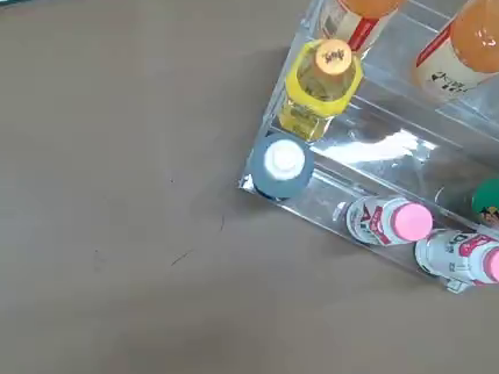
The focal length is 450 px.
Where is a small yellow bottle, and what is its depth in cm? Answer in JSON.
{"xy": [326, 74], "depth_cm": 35.2}
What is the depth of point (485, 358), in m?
0.659
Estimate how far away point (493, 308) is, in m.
0.656
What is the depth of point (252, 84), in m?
0.656
